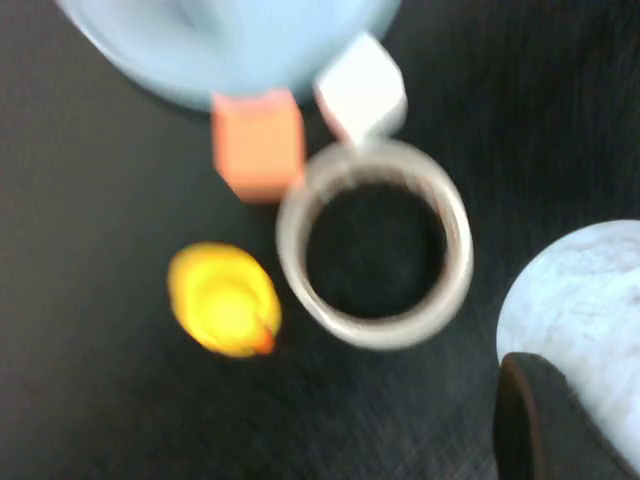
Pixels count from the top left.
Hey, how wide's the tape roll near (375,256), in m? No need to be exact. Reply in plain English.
The estimated width of the tape roll near (375,256) is 0.10 m.
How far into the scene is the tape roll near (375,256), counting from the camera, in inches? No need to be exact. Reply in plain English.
Along the camera's viewing axis, the tape roll near (375,256) is 13 in out.
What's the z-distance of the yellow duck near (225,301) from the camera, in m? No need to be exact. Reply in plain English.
The camera is separated from the yellow duck near (225,301) by 0.30 m.
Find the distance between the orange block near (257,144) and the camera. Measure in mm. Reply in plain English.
The distance from the camera to the orange block near (257,144) is 300 mm.
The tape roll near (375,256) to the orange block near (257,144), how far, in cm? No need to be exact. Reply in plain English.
Measured point to point, the tape roll near (375,256) and the orange block near (257,144) are 8 cm apart.
